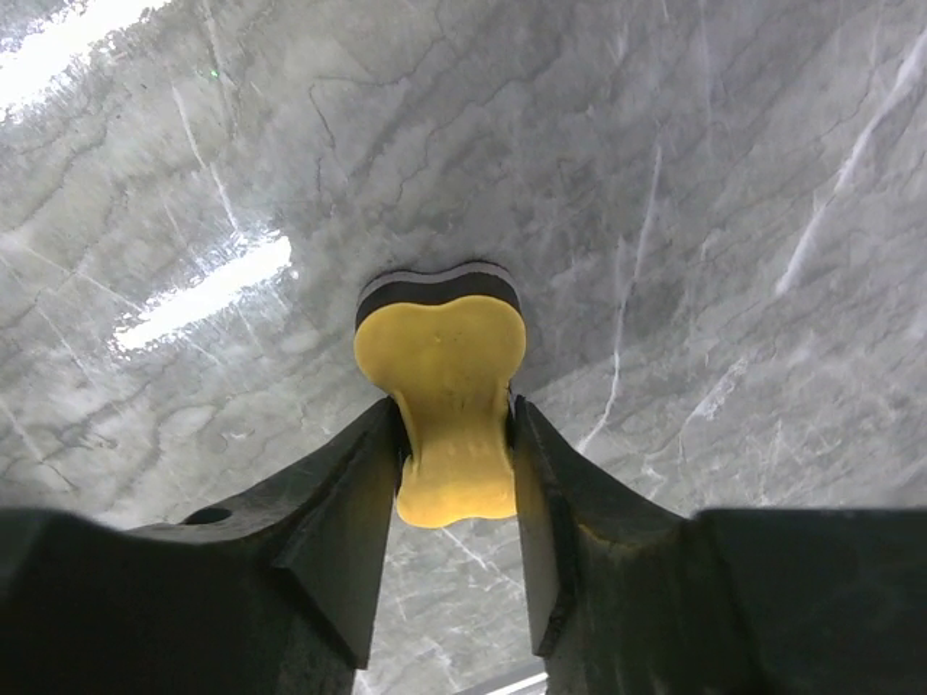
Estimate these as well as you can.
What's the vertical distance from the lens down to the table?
11.9 cm
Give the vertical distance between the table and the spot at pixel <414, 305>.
1.7 cm
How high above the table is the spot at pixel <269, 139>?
0.0 cm
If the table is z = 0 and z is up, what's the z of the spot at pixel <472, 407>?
2.0 cm
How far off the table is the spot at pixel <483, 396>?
2.1 cm
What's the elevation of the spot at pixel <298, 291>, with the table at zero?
0.0 cm
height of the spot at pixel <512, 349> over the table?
2.1 cm
